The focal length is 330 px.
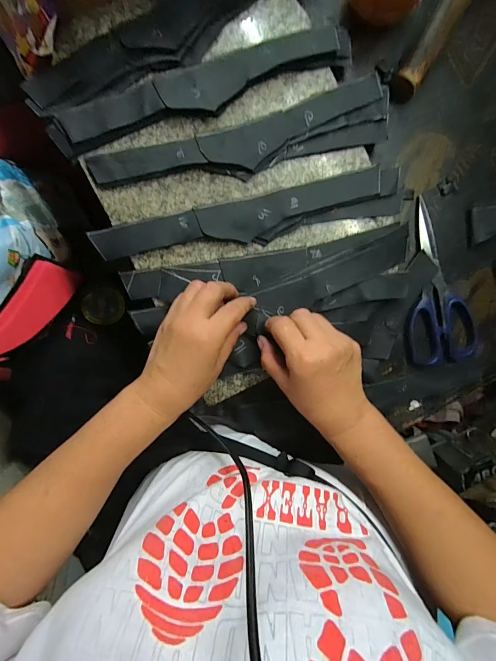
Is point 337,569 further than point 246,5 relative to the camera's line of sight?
No

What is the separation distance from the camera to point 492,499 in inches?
28.98

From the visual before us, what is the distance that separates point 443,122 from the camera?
0.377 meters

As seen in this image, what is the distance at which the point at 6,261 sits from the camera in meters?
0.454

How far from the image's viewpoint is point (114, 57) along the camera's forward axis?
0.320 m

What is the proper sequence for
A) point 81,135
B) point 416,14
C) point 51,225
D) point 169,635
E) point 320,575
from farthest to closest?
point 51,225, point 416,14, point 81,135, point 320,575, point 169,635

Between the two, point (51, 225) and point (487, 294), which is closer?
point (487, 294)

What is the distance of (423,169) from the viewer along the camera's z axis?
1.246 feet

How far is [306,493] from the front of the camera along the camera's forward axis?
283 millimetres

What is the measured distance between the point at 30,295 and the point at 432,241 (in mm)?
537

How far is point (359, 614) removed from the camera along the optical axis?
0.616ft

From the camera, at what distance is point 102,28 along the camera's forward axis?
1.063 feet

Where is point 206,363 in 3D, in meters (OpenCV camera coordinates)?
(-0.037, 0.029, 0.295)

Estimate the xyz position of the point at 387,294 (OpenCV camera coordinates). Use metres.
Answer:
(0.153, -0.039, 0.365)

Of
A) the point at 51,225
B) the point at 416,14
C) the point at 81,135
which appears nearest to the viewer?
the point at 81,135

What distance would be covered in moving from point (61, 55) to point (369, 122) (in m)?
0.317

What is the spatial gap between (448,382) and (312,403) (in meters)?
0.201

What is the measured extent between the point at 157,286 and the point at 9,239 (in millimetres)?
269

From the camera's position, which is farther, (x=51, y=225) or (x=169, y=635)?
(x=51, y=225)

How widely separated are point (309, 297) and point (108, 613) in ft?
0.957

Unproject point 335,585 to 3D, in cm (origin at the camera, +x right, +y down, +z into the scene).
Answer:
(5.3, 15.5, 20.3)

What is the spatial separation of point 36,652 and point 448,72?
1.970 ft

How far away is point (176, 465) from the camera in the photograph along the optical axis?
34.3 centimetres
